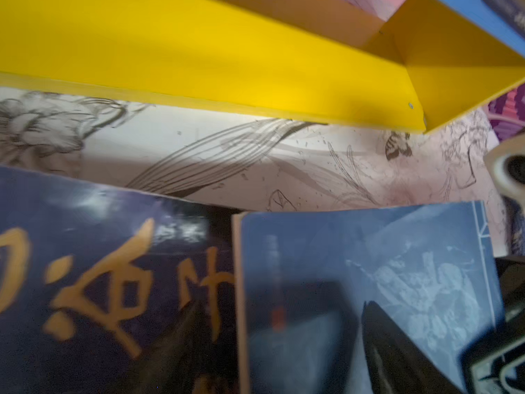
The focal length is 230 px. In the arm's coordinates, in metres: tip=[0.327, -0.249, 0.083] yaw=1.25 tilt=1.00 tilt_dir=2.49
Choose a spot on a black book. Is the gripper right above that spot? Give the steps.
Black book: pixel (70, 285)
Going straight down, the gripper lands at: (279, 316)
Offset right in the image ≈ -0.073 m
Offset up in the image ≈ 0.010 m
Image right, in the arm's axes = (cos(yaw), sin(yaw)) = (cos(1.25), sin(1.25)) = (0.315, 0.949)
Image up, in the arm's axes = (-sin(yaw), cos(yaw)) = (-0.949, 0.315)
Move = offset right × image right + offset up × image up = -0.073 × (0.315, 0.949) + 0.010 × (-0.949, 0.315) = (-0.032, -0.066) m
New position = tip + move = (0.327, -0.249) + (-0.032, -0.066) = (0.295, -0.315) m
Length of the move = √((-0.032)² + (-0.066)²) = 0.073 m
Lined up (within 0.02 m)? 0.073 ≥ 0.02, so no
